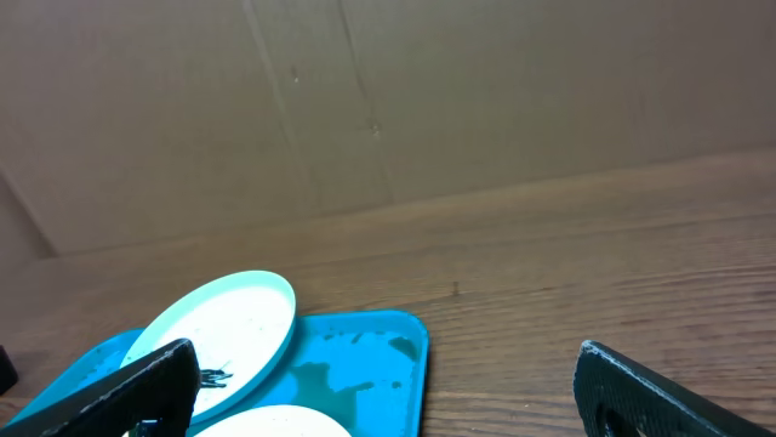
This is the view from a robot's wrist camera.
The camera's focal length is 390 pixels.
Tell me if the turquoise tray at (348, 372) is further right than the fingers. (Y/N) N
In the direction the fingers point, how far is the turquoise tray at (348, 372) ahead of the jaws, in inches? 7.4 inches
